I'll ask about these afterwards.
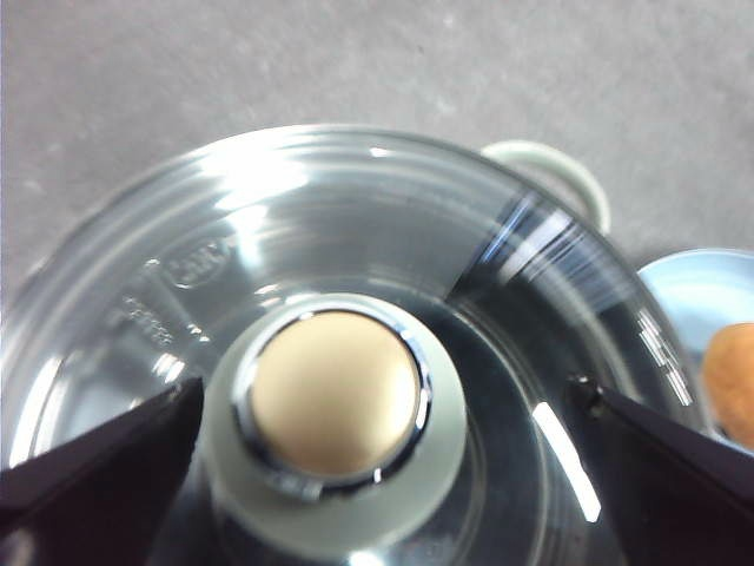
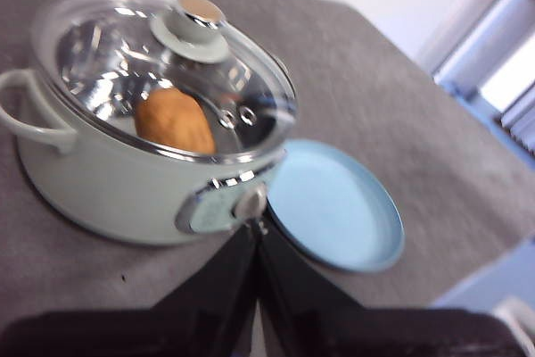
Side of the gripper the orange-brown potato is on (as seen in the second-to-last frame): right
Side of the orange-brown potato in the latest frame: left.
